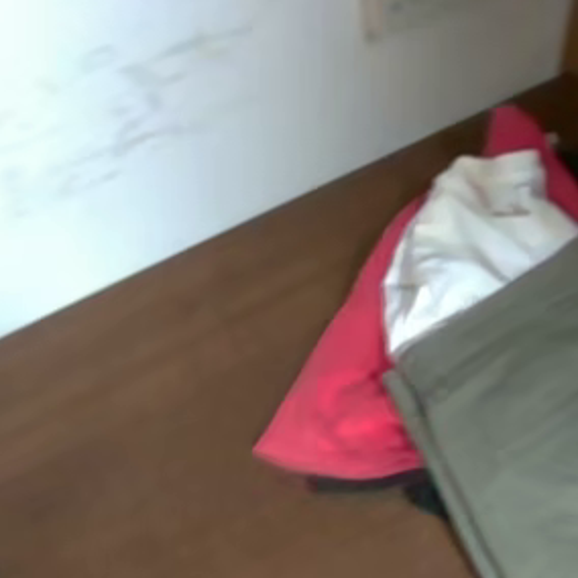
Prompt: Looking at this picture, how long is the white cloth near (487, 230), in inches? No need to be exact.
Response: around 6 inches

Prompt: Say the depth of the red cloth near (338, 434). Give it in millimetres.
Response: 509 millimetres or so.

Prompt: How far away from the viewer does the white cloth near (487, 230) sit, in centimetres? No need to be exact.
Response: Roughly 54 centimetres from the viewpoint.

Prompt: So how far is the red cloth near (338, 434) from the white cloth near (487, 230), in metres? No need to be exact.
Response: Around 0.21 metres.

